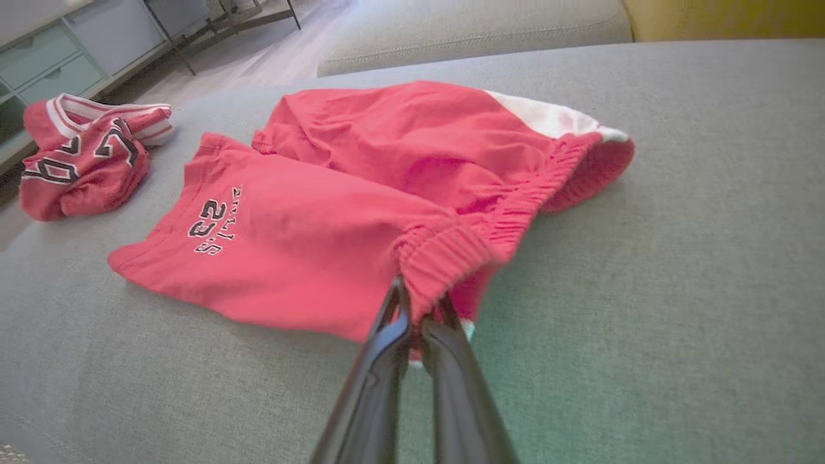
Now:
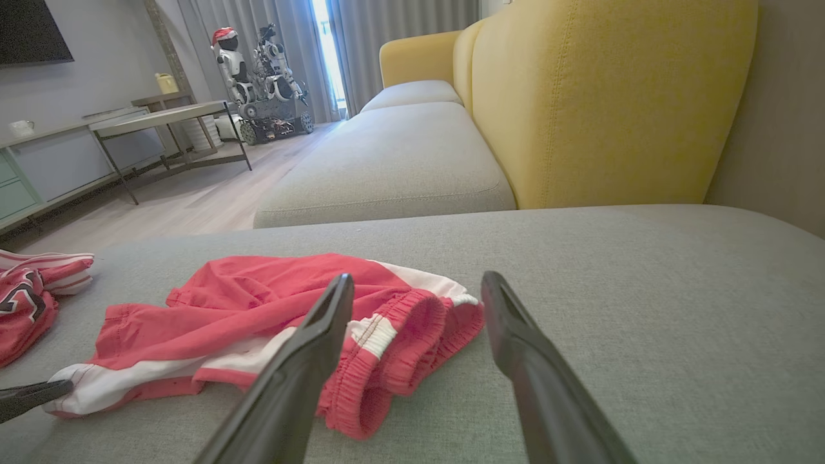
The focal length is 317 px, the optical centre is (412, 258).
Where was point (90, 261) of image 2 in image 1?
[168, 112]
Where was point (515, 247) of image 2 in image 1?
[657, 79]
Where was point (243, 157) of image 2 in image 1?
[291, 13]
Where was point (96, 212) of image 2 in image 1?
[158, 85]
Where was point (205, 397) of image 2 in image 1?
hidden
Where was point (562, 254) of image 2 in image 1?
[723, 88]
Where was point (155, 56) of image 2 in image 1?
out of view
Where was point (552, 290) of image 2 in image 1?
[711, 128]
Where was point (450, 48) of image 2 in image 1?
out of view
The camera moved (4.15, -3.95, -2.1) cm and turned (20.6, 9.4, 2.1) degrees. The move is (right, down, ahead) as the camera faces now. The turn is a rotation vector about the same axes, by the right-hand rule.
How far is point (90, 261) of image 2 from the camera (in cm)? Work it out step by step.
Same point in image 1: (168, 112)
Lens distortion: too large to triangulate
Depth by eye ≈ 40.5 cm
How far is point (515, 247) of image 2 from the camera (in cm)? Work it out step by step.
Same point in image 1: (657, 79)
Lens distortion: too large to triangulate
Depth by eye ≈ 34.0 cm
